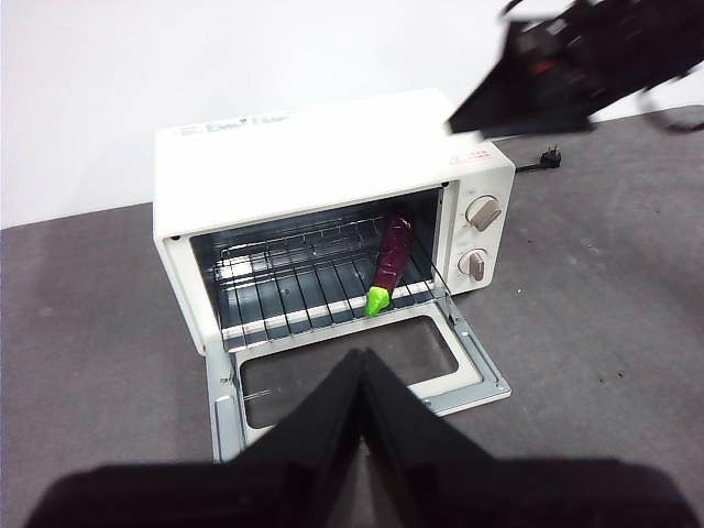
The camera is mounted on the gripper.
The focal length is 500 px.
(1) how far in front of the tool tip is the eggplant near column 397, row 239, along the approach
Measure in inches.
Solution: 16.6 in
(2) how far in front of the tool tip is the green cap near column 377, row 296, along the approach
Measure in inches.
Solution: 14.6 in
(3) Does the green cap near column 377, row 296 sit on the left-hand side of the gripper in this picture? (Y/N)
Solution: N
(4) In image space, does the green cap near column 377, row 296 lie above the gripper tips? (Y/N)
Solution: Y
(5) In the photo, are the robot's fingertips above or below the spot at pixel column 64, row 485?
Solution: above
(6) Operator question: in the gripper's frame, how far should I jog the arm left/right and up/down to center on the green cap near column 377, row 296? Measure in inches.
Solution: right: 0.7 in, down: 5.6 in
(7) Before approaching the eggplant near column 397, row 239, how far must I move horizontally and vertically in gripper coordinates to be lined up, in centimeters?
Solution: right: 4.0 cm, down: 9.6 cm
